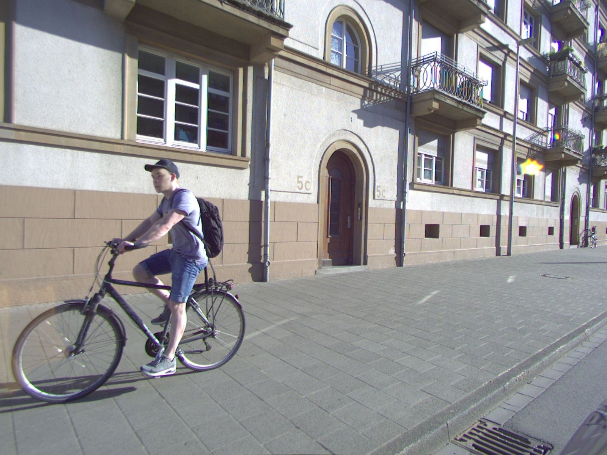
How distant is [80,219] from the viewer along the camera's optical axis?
561cm

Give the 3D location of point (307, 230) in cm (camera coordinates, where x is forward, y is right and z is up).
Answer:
(842, 10, -7)

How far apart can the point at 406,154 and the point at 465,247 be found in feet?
14.9

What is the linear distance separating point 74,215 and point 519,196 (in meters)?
16.0

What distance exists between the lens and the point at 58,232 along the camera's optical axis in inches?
214

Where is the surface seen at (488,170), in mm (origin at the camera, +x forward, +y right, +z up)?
(14759, 7248, 2154)

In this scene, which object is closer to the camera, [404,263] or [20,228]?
[20,228]

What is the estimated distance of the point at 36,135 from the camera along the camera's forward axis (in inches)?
204

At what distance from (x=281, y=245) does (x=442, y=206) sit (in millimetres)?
6425

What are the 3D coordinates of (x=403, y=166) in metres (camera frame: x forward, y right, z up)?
(10.61, 2.83, 1.65)

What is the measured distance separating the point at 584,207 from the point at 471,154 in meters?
13.6

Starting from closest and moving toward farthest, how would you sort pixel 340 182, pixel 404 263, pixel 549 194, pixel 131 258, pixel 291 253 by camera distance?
pixel 131 258
pixel 291 253
pixel 340 182
pixel 404 263
pixel 549 194

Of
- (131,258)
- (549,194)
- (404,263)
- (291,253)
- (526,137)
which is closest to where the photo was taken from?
(131,258)

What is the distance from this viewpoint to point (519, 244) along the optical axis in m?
15.9

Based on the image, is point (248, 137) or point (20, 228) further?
point (248, 137)

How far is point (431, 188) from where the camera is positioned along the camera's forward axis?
11.5 meters

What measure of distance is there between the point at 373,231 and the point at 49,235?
7.11 meters

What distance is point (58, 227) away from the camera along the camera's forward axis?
214 inches

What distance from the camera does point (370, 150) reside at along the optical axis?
382 inches

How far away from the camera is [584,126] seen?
21222mm

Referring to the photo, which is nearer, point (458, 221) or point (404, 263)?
point (404, 263)

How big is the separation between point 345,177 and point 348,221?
1098mm

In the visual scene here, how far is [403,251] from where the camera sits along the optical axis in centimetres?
1064
